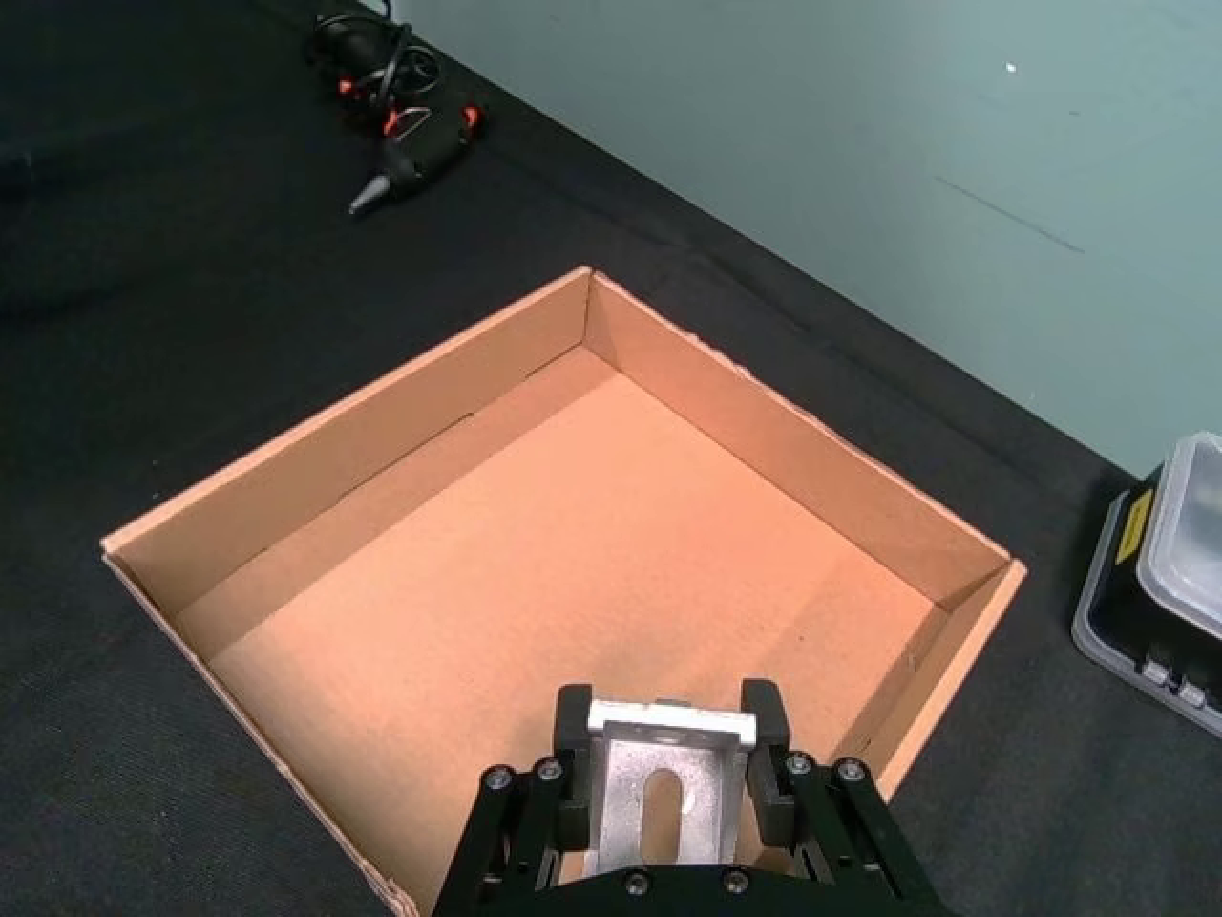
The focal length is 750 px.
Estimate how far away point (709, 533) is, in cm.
28.4
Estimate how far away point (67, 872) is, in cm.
19.2
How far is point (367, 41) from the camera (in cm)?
41.3
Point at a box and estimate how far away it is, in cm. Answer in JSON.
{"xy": [569, 497], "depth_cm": 28.6}
